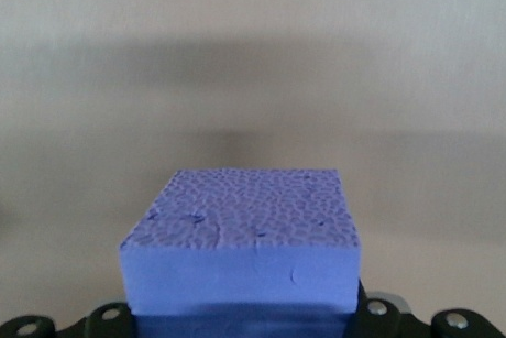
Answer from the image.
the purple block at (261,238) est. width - 6.2cm
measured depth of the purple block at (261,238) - 11.4cm
